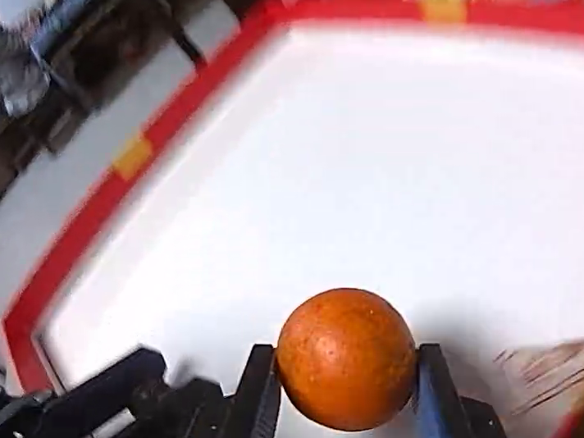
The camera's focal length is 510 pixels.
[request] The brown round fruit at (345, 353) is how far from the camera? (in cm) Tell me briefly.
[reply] Approximately 10.2 centimeters.
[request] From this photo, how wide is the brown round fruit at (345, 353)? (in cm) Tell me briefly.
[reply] Around 3.0 centimeters, I'd say.
